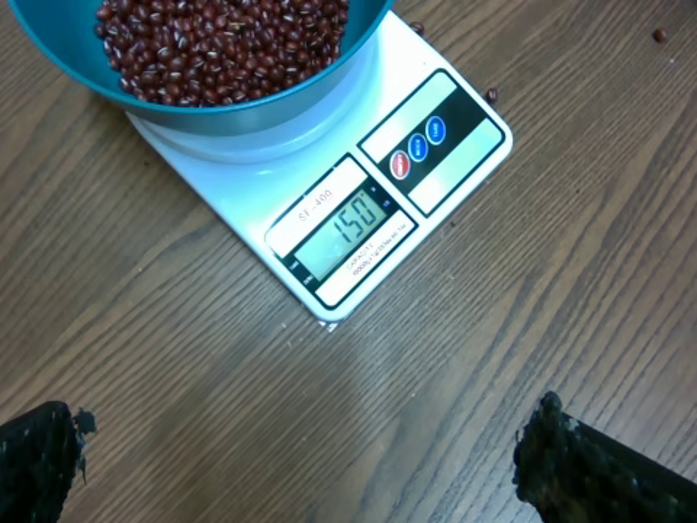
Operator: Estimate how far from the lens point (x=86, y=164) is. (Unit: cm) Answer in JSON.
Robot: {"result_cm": 26.6}
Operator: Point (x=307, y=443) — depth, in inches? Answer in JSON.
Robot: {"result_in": 9.9}
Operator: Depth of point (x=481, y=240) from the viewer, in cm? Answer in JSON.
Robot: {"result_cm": 27.8}
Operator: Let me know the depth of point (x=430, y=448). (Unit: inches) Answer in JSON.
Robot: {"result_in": 10.1}
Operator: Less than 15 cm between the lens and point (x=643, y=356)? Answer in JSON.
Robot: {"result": false}
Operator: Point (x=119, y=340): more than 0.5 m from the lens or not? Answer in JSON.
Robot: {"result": false}
